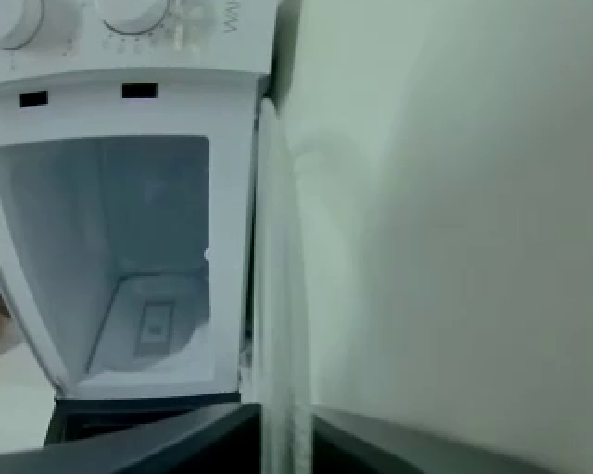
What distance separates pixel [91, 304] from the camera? 12.8 inches
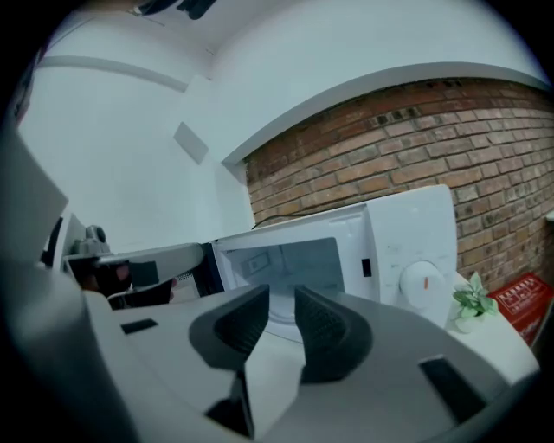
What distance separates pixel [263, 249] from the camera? 18.6 inches
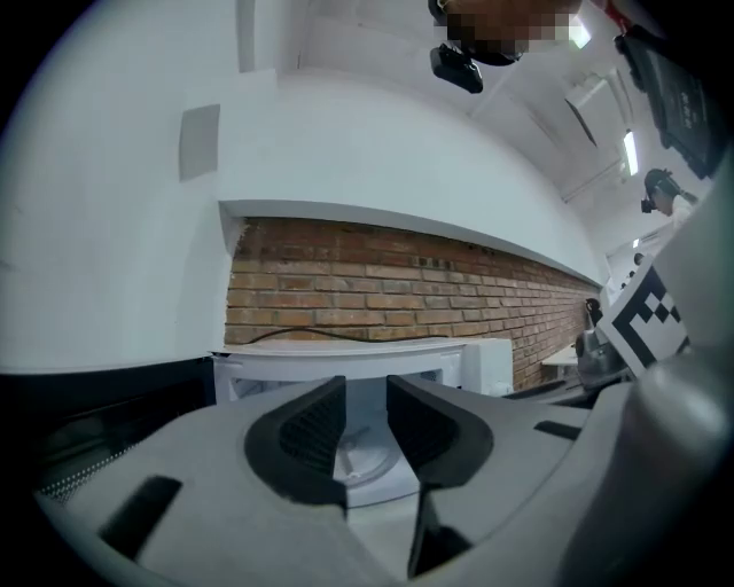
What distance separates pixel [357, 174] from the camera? 20.6 inches
